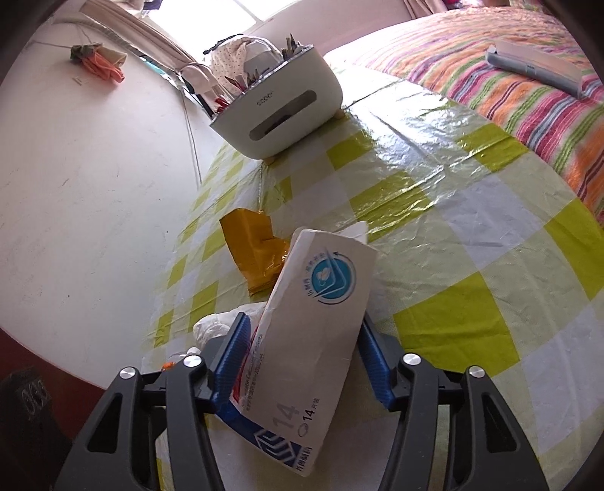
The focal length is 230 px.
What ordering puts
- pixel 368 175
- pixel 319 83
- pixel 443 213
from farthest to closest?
pixel 319 83, pixel 368 175, pixel 443 213

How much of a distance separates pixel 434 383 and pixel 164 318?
36.5cm

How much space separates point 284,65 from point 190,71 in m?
1.372

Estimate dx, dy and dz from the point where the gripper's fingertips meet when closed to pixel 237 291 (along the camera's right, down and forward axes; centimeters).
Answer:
(-6.5, -0.2, 9.4)

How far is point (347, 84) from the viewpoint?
1.264 feet

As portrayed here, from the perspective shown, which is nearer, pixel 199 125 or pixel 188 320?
pixel 188 320

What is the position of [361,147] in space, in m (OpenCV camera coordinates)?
(0.065, -0.118, 0.226)

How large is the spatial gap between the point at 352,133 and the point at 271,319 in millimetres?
248

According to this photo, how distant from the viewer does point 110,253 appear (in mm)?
488

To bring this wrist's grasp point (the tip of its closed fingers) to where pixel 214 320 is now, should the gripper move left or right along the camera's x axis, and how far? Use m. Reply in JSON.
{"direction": "left", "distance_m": 0.067}

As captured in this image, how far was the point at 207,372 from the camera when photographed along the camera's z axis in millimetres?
73

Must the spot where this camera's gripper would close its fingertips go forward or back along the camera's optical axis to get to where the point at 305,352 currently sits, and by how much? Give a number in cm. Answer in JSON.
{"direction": "back", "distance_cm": 3.1}

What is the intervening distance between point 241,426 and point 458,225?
0.169 metres

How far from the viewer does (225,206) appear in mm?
380

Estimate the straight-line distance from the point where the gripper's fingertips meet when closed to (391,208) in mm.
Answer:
102

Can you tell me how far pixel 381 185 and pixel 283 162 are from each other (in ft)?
0.632

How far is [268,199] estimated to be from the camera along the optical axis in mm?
287

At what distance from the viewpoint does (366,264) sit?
0.104 metres

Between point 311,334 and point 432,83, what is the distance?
0.379 meters

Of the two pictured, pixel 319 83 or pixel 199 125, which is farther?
pixel 199 125

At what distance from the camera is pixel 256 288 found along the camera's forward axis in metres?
0.196

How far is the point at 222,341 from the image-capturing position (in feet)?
0.308

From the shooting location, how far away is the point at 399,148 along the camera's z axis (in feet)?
0.622

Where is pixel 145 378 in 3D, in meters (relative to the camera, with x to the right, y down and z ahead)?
(-0.063, 0.049, 0.069)

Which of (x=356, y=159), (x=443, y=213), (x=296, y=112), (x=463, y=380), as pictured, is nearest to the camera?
(x=463, y=380)

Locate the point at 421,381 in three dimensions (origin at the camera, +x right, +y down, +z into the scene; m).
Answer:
(0.040, 0.042, 0.063)

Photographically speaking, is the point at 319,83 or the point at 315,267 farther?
the point at 319,83
